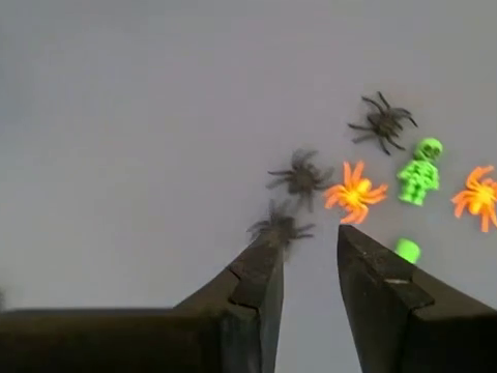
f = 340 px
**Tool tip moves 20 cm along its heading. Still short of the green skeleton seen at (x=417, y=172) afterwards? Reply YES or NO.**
NO.

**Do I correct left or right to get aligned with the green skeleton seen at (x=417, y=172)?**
right

